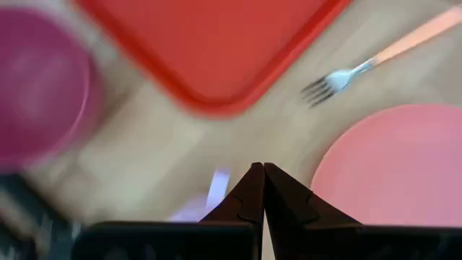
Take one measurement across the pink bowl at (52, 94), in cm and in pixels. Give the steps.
Real size: about 13.2 cm
Edge pixels: (51, 19), (51, 154)
Size in the image = 154 - 19 = 135 px
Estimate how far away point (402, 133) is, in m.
0.279
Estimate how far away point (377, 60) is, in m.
0.276
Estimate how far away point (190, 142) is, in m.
0.284
